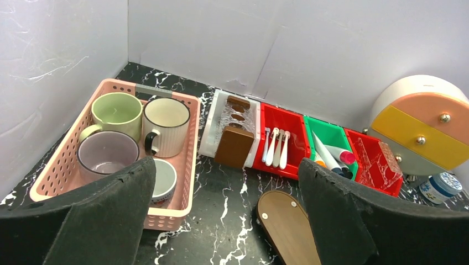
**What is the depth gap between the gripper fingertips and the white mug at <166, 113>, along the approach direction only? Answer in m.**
0.269 metres.

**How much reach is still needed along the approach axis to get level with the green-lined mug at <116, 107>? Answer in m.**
0.258 metres.

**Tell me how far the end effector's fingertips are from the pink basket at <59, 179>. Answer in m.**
0.338 metres.

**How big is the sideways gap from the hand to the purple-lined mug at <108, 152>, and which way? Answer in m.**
0.212 metres to the left.

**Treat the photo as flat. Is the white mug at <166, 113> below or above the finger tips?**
Above.

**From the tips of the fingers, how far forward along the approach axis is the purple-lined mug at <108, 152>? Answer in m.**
0.161 metres.

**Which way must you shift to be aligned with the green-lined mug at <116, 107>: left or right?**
Left.

